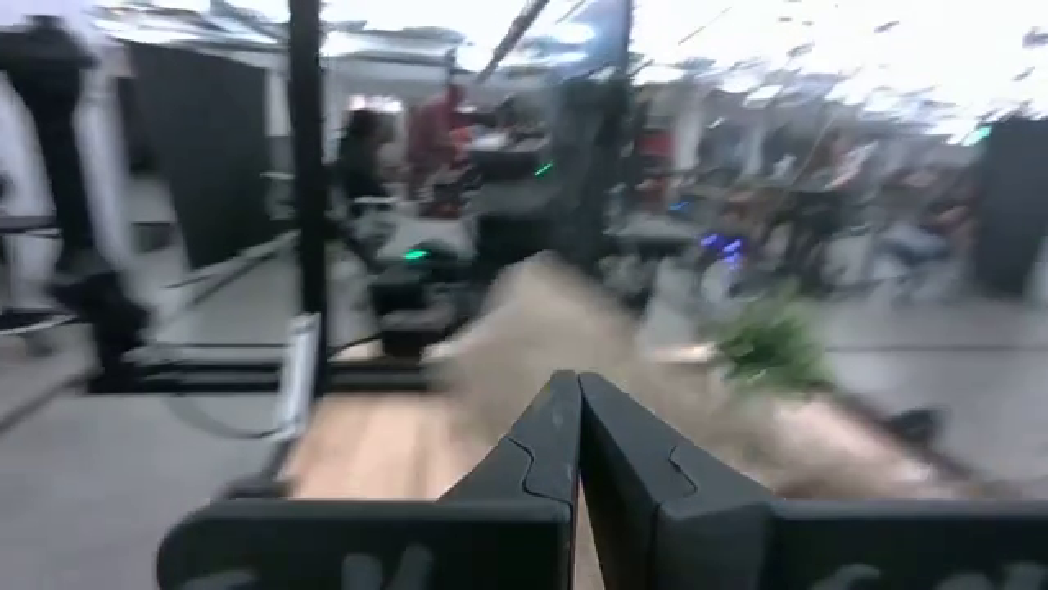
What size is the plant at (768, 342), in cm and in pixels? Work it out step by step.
Physical span ≈ 12.3 cm
Edge pixels: (754, 302), (786, 394)
Apparent span = √((786 − 754)² + (394 − 302)²) = 97 px
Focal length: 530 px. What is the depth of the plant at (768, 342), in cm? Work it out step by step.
Distance = focal length × physical span ÷ apparent span = 530 × 12.3 ÷ 97 = 67.2 cm
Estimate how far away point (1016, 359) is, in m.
3.376
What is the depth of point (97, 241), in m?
0.627
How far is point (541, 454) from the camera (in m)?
0.069
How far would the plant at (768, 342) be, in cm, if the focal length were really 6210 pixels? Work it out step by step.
Distance = focal length × physical span ÷ apparent span = 6210 × 12.3 ÷ 97 = 787.5 cm
